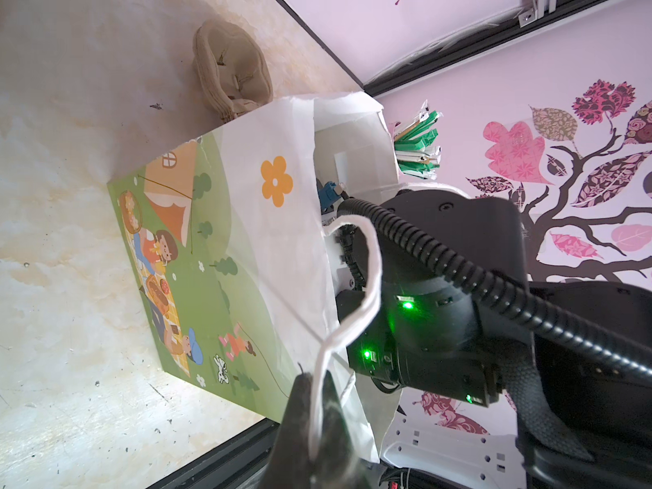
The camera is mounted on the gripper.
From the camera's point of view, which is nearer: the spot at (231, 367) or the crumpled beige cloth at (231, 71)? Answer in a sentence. Looking at the spot at (231, 367) and the crumpled beige cloth at (231, 71), the camera sits closer to the spot at (231, 367).
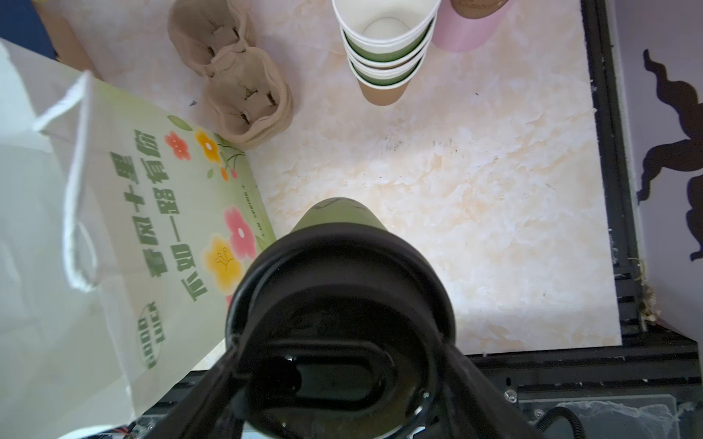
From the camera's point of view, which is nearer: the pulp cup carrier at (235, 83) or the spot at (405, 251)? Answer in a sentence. Looking at the pulp cup carrier at (235, 83) and the spot at (405, 251), the camera sits closer to the spot at (405, 251).
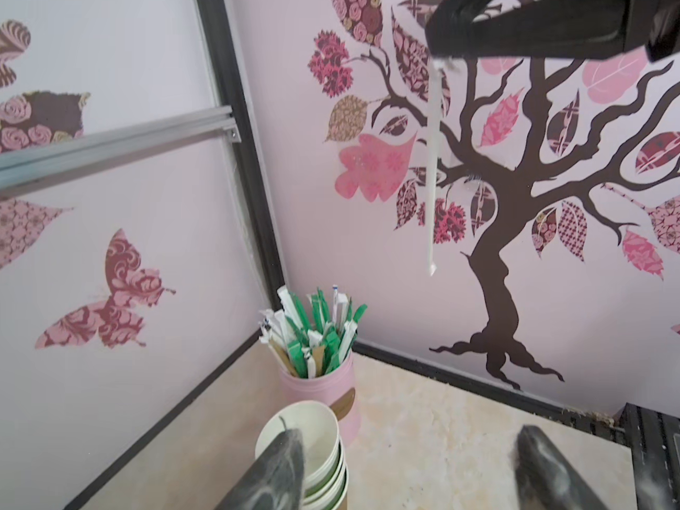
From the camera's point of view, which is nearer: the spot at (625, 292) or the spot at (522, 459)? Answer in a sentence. Looking at the spot at (625, 292) and the spot at (522, 459), the camera sits closer to the spot at (522, 459).
